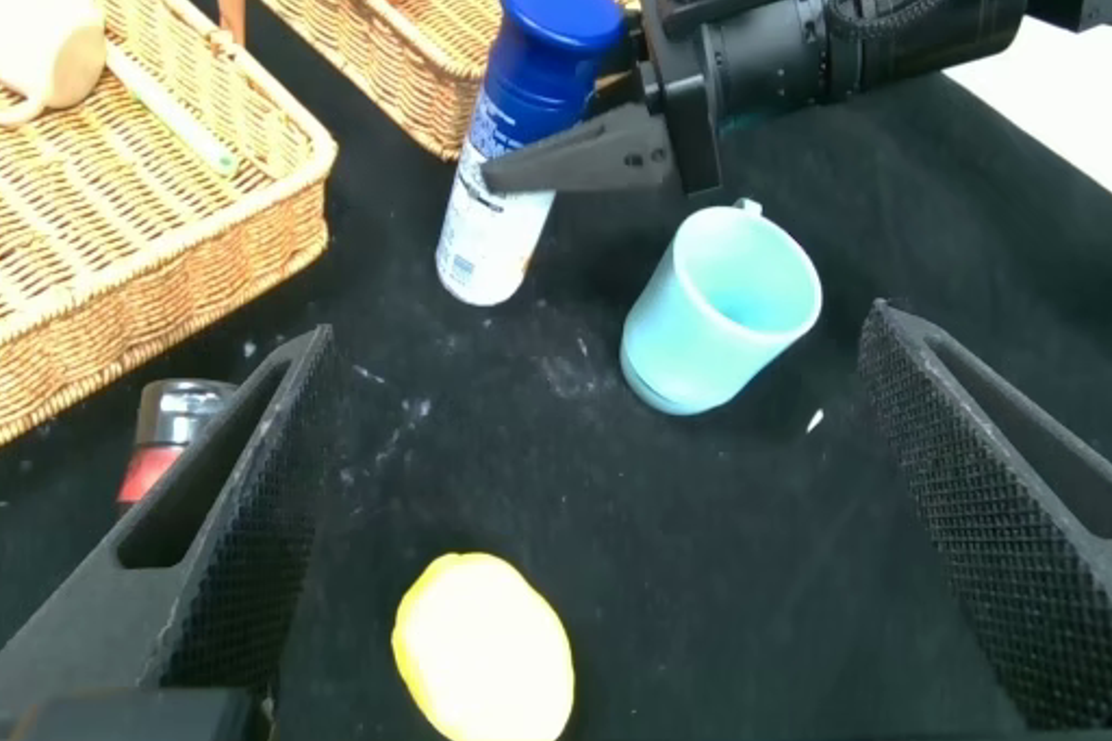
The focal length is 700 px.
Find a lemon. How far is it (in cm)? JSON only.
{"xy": [483, 655], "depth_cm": 25.4}
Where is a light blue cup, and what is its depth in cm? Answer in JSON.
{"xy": [676, 361], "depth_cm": 36.0}
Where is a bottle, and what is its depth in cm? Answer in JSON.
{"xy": [561, 16], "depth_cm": 26.4}
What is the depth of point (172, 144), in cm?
39.1
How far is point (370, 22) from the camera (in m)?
0.425
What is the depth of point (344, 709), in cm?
27.7
